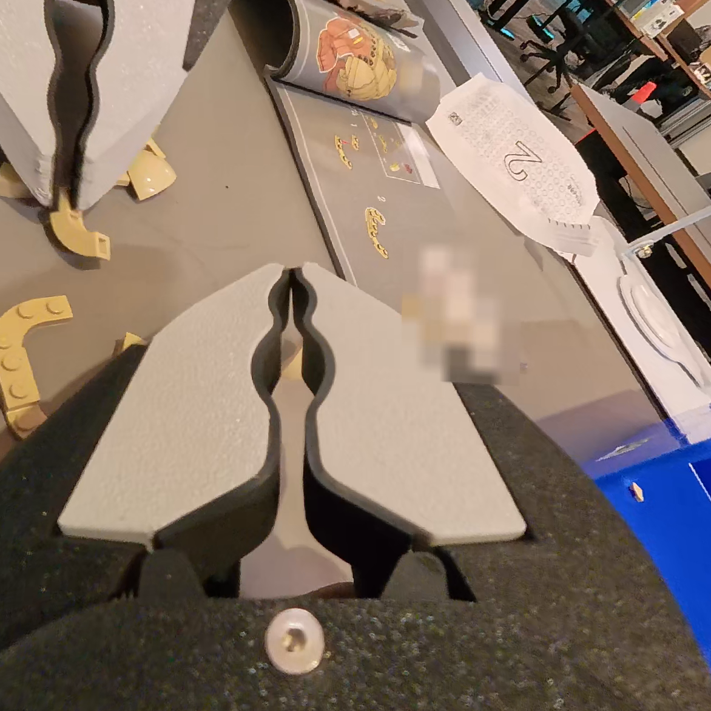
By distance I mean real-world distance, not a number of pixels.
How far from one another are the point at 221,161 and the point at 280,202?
0.034 metres

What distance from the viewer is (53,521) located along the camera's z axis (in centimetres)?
6.2

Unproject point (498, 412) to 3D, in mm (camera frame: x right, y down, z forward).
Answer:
(23, 9, 88)

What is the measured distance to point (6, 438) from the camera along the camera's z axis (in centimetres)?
12.0

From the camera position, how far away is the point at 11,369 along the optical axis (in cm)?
12.1

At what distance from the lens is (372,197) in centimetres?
27.6

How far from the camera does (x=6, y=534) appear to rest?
60 mm

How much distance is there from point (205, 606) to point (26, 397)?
10.0 centimetres

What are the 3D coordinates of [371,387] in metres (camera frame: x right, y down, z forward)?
(0.002, 0.005, 0.089)

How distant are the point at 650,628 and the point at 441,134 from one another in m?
0.374

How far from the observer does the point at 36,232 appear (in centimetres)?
14.4

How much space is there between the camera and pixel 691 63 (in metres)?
4.912

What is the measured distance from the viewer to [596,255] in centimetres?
46.7

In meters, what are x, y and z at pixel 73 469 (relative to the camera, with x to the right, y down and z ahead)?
(-0.041, 0.016, 0.068)

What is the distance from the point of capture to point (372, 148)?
0.296 metres

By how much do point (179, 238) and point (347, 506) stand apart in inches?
5.72
